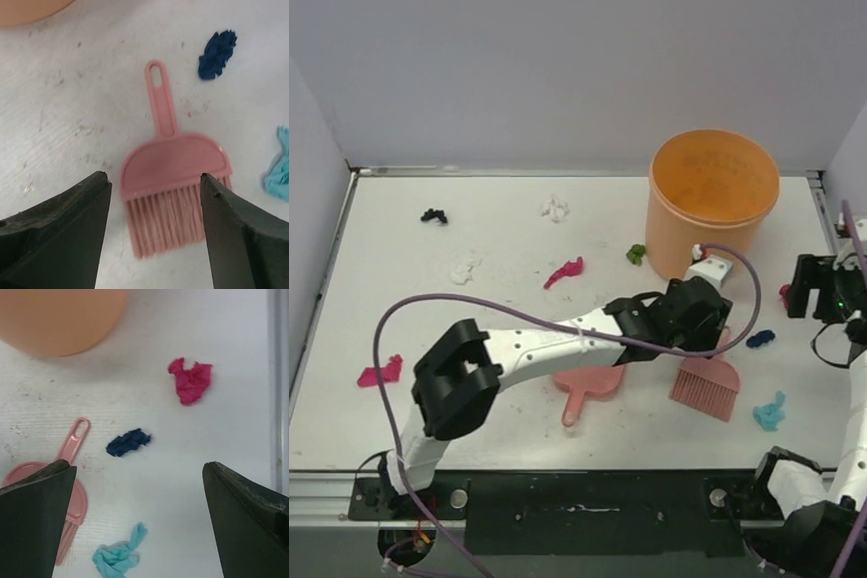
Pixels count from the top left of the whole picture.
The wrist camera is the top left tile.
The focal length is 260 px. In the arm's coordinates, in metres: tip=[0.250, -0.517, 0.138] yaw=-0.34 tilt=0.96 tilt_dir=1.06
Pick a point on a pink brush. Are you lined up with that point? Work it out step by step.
Pink brush: pixel (173, 162)
Spot straight below the gripper: (130, 170)
Gap right in the picture: about 0.045 m
Gap up in the picture: about 0.008 m
Picture right, in the arm's axes = (cos(yaw), sin(yaw)) = (cos(-0.34), sin(-0.34)) = (0.943, -0.333)
Picture up, in the arm's axes = (-sin(yaw), cos(yaw)) = (0.333, 0.943)
Move = gap right * picture right + gap up * picture up = 0.045 * (0.943, -0.333) + 0.008 * (0.333, 0.943) = (0.045, -0.007) m
Goal = tip + move = (0.250, -0.517) + (0.045, -0.007) = (0.295, -0.524) m
Length of the move = sqrt(0.045^2 + (-0.007)^2) = 0.046 m
Lined up (within 0.02 m)? 0.046 >= 0.02, so no
